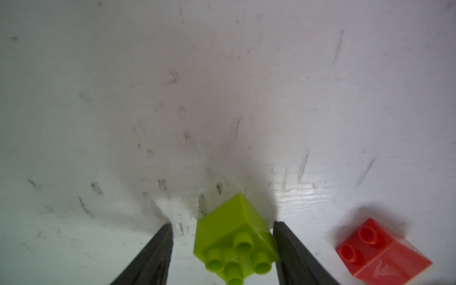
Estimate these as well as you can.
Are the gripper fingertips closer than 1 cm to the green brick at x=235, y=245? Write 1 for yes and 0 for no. 0
